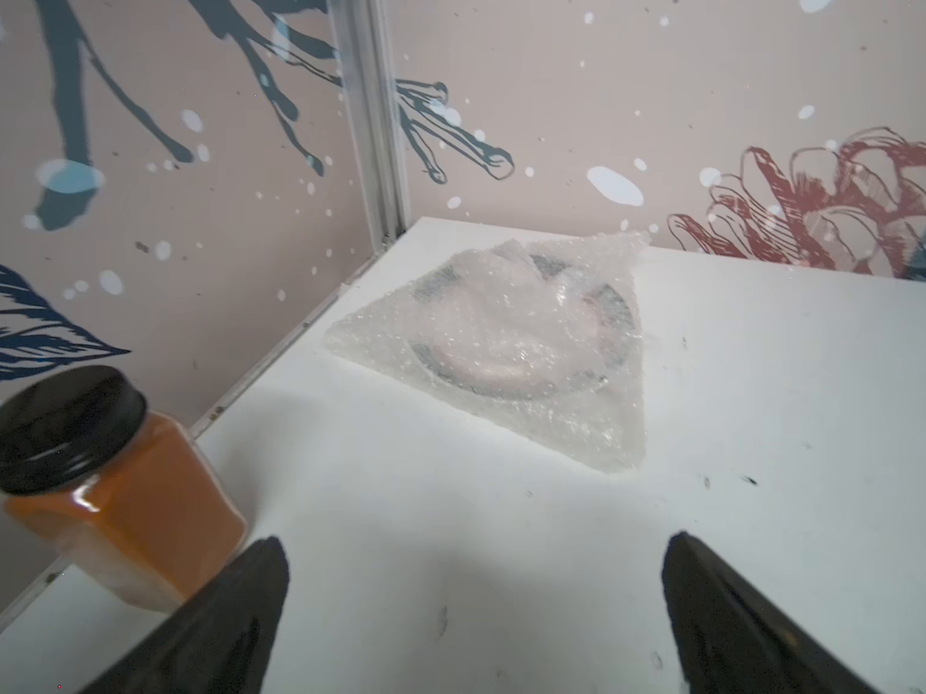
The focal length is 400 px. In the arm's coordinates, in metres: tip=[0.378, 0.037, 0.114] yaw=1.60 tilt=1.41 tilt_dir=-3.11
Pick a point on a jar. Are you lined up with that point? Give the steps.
Jar: at (106, 493)
Where the gripper would land if it went straight down: below the image
Error right in the image ≈ -0.130 m
Error up in the image ≈ 0.035 m
Image right, in the arm's axes = (cos(yaw), sin(yaw)) = (cos(1.60), sin(1.60)) = (-0.029, 1.000)
Image up, in the arm's axes = (-sin(yaw), cos(yaw)) = (-1.000, -0.029)
Move = error right × image right + error up × image up = -0.130 × (-0.029, 1.000) + 0.035 × (-1.000, -0.029) = (-0.031, -0.131) m
Goal = tip + move = (0.378, 0.037) + (-0.031, -0.131) = (0.347, -0.094) m
Distance to move = √((-0.031)² + (-0.131)²) = 0.135 m
Lined up (within 0.02 m)? 0.135 ≥ 0.02, so no
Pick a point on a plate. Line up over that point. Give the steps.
Plate: at (523, 335)
Where the gripper would land if it went straight down: below the image
Error right in the image ≈ 0.038 m
Error up in the image ≈ 0.214 m
Image right, in the arm's axes = (cos(yaw), sin(yaw)) = (cos(1.60), sin(1.60)) = (-0.029, 1.000)
Image up, in the arm's axes = (-sin(yaw), cos(yaw)) = (-1.000, -0.029)
Move = error right × image right + error up × image up = 0.038 × (-0.029, 1.000) + 0.214 × (-1.000, -0.029) = (-0.215, 0.032) m
Goal = tip + move = (0.378, 0.037) + (-0.215, 0.032) = (0.163, 0.069) m
Distance to move = √((-0.215)² + 0.032²) = 0.217 m
Lined up already (within 0.02 m)? 0.217 ≥ 0.02, so no
